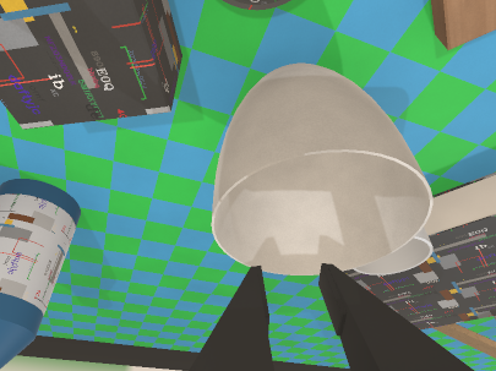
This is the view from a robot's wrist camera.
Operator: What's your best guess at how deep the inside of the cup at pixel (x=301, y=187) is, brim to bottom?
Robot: About 3.1 inches.
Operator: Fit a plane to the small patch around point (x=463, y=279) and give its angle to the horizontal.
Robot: About 0°.
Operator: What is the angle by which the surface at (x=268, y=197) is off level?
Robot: About 78°.
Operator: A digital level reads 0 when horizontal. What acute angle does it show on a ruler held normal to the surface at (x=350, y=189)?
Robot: About 10°.
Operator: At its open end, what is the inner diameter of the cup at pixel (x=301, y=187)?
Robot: About 3.5 inches.
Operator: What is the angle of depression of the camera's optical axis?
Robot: About 41°.
